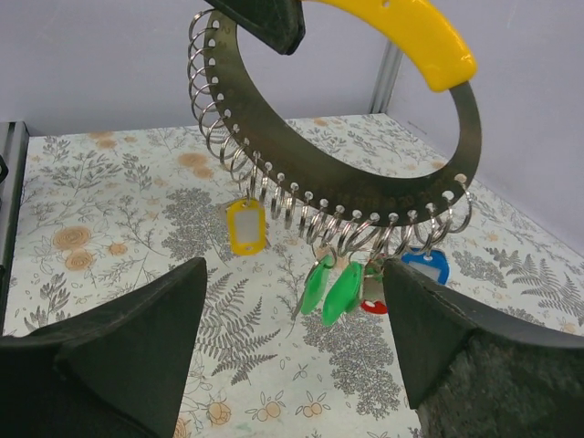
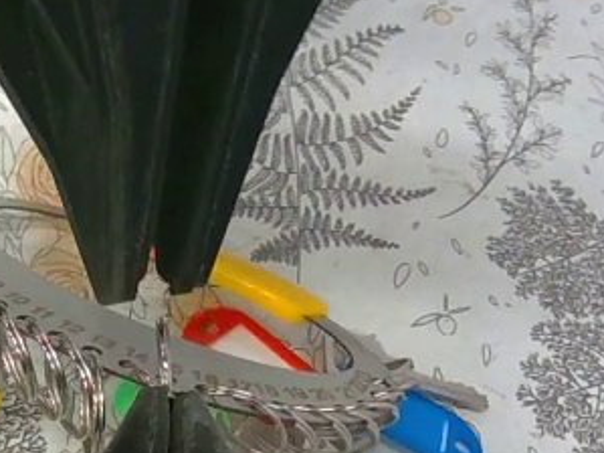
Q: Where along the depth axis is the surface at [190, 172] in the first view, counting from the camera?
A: approximately 54 cm
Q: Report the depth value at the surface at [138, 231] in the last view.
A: approximately 13 cm
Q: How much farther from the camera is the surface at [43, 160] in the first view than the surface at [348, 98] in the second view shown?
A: 22 cm
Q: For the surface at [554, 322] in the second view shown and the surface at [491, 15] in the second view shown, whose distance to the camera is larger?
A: the surface at [491, 15] in the second view shown
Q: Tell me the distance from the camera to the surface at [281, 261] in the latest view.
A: approximately 25 cm
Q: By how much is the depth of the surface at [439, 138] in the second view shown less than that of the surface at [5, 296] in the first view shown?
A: 4 cm
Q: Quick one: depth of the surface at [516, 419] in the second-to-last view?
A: approximately 6 cm
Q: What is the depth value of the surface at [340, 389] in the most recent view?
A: approximately 18 cm
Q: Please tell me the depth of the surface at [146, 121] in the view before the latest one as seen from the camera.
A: approximately 67 cm
